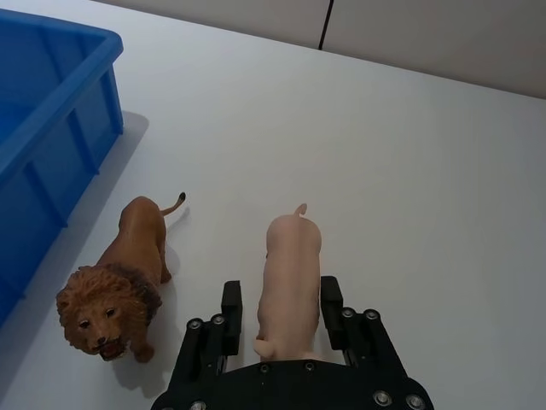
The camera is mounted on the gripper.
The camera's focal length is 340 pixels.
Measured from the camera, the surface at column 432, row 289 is 216 millimeters away.
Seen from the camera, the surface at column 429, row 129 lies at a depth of 349 millimeters.
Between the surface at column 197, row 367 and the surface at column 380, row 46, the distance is 432 millimeters.
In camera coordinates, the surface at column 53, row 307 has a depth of 172 millimeters.
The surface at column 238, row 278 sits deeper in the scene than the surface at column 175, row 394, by 97 millimeters.
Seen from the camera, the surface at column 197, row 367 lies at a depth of 125 millimeters.
